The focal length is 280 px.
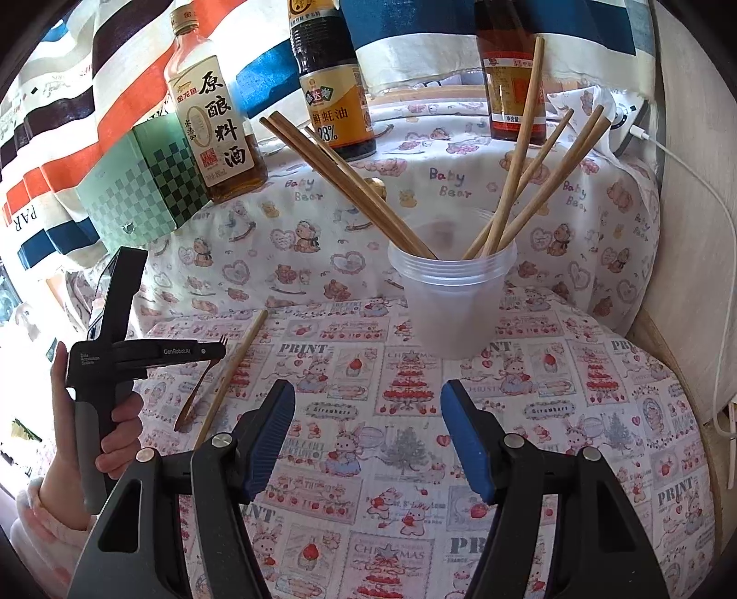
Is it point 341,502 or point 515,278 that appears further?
point 515,278

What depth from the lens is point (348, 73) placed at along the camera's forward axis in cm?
18.8

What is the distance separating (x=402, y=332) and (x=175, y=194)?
0.287m

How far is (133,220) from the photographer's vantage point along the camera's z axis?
23.7 cm

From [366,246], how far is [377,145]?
0.117 m

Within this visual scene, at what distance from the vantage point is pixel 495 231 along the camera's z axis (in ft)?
0.496

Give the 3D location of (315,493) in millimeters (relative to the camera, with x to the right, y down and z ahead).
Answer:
(-38, 129, 167)

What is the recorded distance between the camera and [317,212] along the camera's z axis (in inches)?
9.86

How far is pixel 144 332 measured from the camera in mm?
400

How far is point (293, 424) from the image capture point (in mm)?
215

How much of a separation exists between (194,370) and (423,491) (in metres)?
0.281

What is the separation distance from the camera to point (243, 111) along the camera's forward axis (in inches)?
8.56

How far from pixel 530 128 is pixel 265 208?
23.7cm

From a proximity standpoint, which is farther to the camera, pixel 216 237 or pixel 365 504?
pixel 216 237

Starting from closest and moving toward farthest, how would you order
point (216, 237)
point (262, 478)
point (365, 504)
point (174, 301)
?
point (262, 478) → point (365, 504) → point (216, 237) → point (174, 301)

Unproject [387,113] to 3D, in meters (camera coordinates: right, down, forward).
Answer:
(0.022, -0.239, 0.282)

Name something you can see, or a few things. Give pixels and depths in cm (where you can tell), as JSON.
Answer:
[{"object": "desk", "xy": [599, 414], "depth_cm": 15.6}, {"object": "green checkered box", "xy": [147, 180], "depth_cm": 20.3}, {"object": "clear plastic cup", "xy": [454, 300]}]

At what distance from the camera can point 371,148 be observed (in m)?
0.250
